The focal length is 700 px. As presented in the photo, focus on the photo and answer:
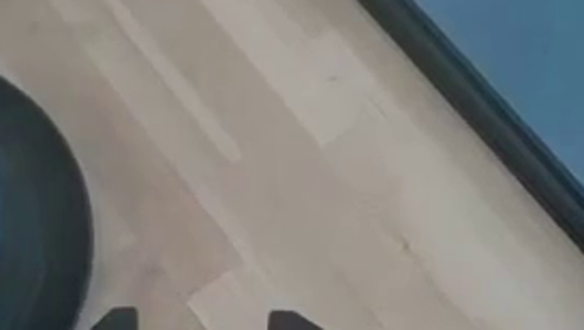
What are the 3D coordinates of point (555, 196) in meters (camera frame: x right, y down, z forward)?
(0.172, 0.023, 0.510)

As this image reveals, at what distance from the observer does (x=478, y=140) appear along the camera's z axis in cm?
52.7

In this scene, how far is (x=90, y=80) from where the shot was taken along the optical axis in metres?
0.463

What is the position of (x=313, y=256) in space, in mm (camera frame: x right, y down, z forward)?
(12, 59, 456)

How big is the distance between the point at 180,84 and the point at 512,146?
0.231 meters

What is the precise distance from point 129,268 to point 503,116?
280 mm

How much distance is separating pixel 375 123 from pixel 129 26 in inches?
7.30

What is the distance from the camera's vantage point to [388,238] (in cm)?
47.6

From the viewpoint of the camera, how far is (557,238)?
51.1 cm

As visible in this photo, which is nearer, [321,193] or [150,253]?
[150,253]

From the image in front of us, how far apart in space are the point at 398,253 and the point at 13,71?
0.284 m

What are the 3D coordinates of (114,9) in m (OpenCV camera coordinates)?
(-0.127, -0.111, 0.492)

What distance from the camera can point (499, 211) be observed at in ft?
1.668

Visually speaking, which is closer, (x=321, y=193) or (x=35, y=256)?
(x=35, y=256)

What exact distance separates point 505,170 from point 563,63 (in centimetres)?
130.1

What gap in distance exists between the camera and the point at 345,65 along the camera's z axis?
0.525 metres

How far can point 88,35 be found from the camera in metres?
0.478

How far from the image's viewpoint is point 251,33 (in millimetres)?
515

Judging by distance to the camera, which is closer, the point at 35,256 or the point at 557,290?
the point at 35,256

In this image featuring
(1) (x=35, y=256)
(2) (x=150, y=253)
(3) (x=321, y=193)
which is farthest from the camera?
(3) (x=321, y=193)

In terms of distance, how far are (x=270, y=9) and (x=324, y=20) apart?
0.132 feet

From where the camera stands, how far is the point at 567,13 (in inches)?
70.42

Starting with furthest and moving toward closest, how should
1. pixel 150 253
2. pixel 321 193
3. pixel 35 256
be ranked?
1. pixel 321 193
2. pixel 150 253
3. pixel 35 256
